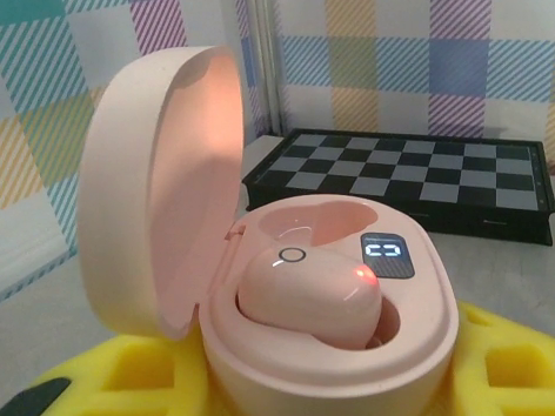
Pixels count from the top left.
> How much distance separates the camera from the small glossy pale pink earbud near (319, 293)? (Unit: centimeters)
Around 6.2 cm
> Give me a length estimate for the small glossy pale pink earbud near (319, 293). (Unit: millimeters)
Around 20 mm
